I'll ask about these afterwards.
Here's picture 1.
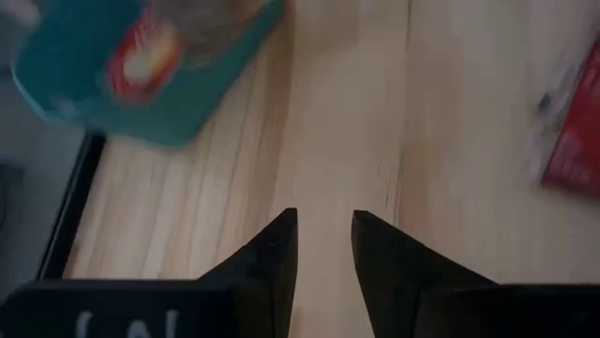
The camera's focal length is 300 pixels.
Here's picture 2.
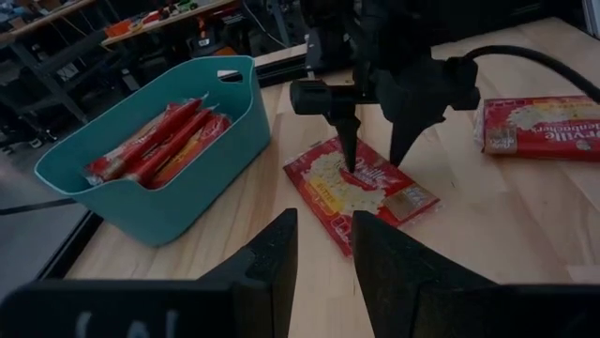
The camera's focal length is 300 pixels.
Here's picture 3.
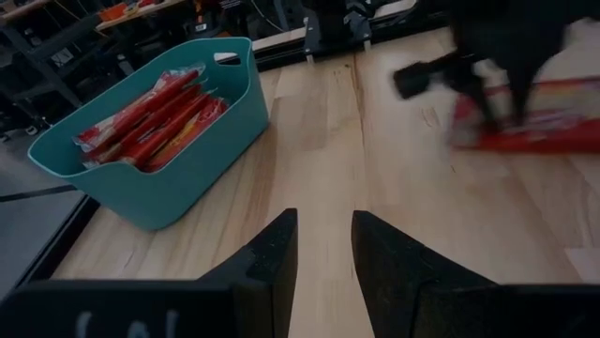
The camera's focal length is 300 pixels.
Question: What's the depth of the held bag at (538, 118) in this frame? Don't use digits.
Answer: thirty-one centimetres

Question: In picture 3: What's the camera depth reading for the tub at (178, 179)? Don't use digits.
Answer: thirty-four centimetres

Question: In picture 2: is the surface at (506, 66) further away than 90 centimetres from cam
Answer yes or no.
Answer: no

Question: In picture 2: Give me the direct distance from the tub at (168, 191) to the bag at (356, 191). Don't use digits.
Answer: twenty-one centimetres

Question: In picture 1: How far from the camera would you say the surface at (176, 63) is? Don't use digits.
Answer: twenty-nine centimetres

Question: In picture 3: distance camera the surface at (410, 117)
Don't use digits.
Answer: thirty-eight centimetres

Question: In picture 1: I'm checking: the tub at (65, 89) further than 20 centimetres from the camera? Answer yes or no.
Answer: yes

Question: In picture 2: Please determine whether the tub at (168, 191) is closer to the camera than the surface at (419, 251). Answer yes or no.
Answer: no

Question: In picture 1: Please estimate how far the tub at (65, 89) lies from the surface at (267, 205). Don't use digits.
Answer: twenty-six centimetres

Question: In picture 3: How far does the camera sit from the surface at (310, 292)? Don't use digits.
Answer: twenty-six centimetres

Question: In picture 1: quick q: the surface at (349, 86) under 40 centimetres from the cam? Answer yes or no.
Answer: yes

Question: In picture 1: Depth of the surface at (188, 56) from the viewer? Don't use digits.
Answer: twenty-eight centimetres

